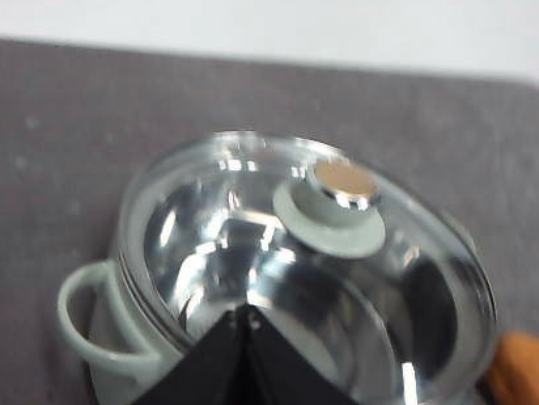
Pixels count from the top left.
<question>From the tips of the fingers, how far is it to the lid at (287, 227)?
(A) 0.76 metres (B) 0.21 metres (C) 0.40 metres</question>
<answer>B</answer>
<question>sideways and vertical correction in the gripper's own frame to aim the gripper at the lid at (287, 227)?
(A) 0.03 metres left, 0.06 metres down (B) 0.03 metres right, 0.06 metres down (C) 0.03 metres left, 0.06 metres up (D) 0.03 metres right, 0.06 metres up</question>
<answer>B</answer>
